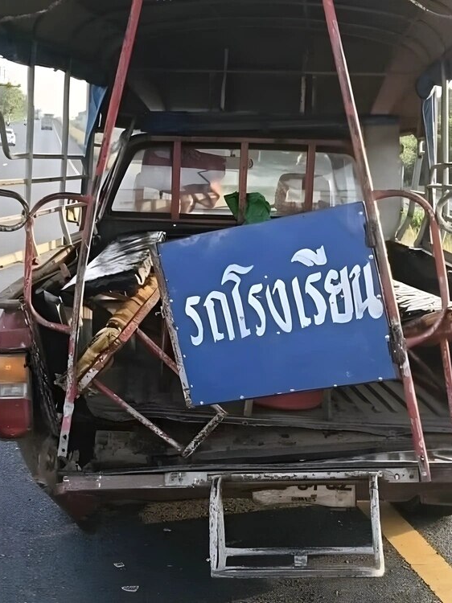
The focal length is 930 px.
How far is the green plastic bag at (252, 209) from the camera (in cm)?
519.5
